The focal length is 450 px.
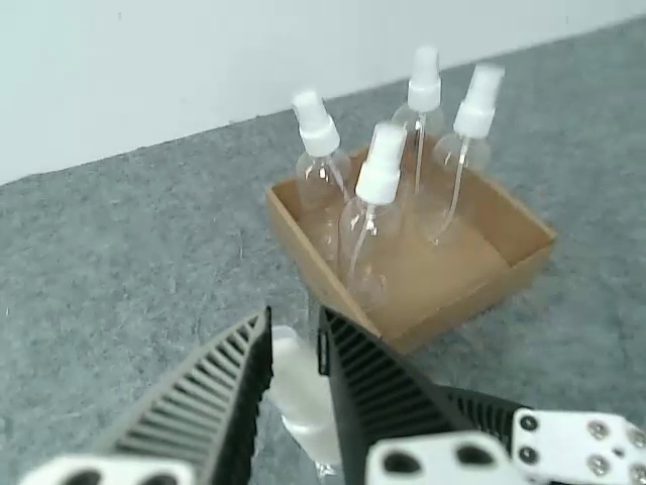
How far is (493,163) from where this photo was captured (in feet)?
1.323

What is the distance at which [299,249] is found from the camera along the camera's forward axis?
1.070ft

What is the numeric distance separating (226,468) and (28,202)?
0.429 meters

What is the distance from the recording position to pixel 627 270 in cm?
32.2

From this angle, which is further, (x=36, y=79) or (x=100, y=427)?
(x=36, y=79)

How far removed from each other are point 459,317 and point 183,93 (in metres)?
0.354

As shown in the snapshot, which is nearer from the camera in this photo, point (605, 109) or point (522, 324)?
point (522, 324)

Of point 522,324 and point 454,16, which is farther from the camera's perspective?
point 454,16

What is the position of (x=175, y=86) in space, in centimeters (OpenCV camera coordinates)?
(-14.8, -16.2, 46.4)

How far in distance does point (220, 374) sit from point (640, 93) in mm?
508

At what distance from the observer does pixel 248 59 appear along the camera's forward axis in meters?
0.468

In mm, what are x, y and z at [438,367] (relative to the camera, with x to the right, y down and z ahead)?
(75, 77, 291)

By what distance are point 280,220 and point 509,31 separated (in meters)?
0.371

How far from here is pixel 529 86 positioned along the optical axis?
0.448 metres

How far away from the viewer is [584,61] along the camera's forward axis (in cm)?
46.2

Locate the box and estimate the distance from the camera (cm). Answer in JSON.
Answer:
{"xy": [475, 298], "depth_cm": 29.4}

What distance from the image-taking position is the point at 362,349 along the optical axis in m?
0.108

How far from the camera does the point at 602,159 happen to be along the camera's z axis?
15.39 inches
